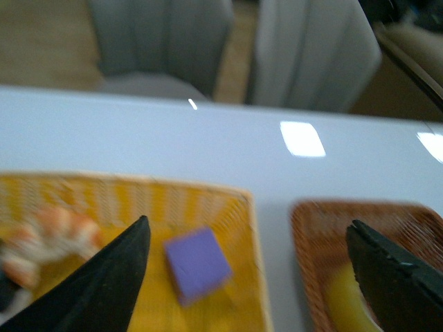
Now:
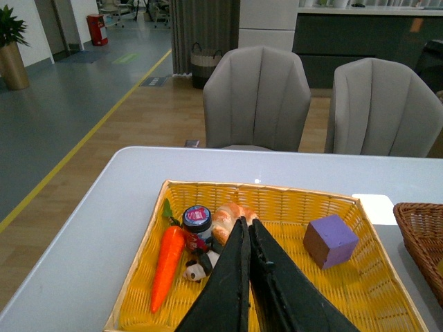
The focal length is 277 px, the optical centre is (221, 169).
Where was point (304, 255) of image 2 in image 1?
[165, 282]
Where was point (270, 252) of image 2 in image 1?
on the gripper
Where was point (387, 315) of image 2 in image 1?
out of view
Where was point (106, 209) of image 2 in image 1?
out of view
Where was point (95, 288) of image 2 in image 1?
out of view
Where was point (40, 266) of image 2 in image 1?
out of view
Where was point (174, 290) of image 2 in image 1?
out of view
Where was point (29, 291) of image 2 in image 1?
out of view
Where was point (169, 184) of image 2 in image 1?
out of view
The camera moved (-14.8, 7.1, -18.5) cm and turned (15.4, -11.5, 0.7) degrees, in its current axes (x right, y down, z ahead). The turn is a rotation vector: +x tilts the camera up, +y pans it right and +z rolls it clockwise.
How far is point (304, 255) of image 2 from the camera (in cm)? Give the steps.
Same point in image 1: (165, 282)
Lens distortion: small
Corrected for the turn = (165, 282) rotated by (-15.4, 11.5, -0.7) degrees = (219, 379)
Parallax in y = 379 - 255 = 124 px
Pixels from centre = 379 - 169 = 210 px
Depth = (focal length · move down - pixels from centre · move ahead) / parallax = (277 · 7.1 - 210 · (-18.5)) / 124 = (1966.7 - (-3885)) / 124 = 5851.7 / 124 = 47.2 cm
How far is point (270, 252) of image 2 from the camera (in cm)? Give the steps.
Same point in image 1: it moves with the camera, so can't triangulate
Estimated depth ≈ 7.8 cm
